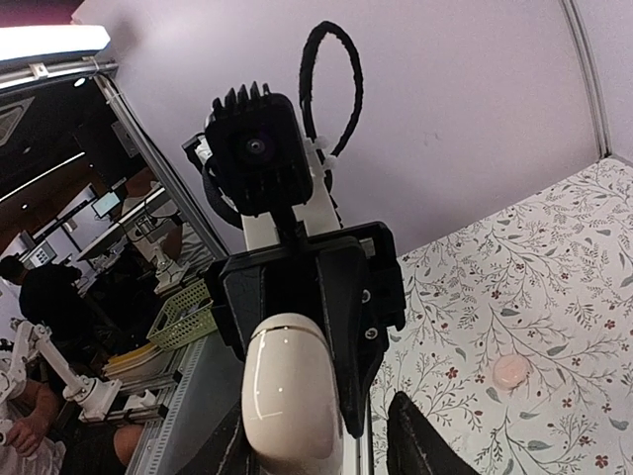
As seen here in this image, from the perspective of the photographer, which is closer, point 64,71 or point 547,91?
point 64,71

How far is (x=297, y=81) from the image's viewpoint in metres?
0.642

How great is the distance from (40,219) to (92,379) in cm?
409.0

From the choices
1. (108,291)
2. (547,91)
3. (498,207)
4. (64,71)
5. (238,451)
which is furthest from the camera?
(108,291)

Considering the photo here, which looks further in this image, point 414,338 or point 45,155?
point 45,155

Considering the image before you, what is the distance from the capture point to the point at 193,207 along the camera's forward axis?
775 millimetres

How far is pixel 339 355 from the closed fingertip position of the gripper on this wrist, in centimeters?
2.0

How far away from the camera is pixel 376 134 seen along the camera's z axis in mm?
690

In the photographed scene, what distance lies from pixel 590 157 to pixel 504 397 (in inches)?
27.17

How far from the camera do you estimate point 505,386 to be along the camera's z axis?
0.372 metres

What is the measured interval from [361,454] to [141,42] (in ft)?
2.936

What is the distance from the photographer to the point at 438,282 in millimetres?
618

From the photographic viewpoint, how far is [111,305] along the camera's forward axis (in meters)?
3.336

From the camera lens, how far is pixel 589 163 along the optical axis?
66.7 cm

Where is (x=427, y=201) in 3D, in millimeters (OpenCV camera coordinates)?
(256, -80, 754)

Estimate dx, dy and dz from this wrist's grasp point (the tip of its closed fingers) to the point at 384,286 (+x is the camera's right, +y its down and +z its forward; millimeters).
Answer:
(32, -27, 71)

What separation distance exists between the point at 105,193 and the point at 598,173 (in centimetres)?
475.1

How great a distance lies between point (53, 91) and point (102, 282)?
89.81 inches

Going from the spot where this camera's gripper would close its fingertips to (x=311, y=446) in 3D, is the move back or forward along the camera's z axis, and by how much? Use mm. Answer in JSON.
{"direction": "back", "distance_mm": 29}

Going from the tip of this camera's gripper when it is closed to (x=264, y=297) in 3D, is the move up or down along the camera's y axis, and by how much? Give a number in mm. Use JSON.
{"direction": "up", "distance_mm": 26}

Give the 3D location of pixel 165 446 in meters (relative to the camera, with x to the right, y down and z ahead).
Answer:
(-0.330, 0.458, 0.583)

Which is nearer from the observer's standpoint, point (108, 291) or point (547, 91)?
point (547, 91)

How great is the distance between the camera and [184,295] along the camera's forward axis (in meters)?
1.088

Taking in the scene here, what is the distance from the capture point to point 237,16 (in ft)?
1.906

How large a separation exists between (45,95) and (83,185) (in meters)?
1.556

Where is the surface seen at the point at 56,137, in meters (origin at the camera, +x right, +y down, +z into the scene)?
(-3.627, -1.373, 3.587)

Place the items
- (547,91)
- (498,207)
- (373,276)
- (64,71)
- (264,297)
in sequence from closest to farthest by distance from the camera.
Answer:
(264,297) < (373,276) < (64,71) < (547,91) < (498,207)
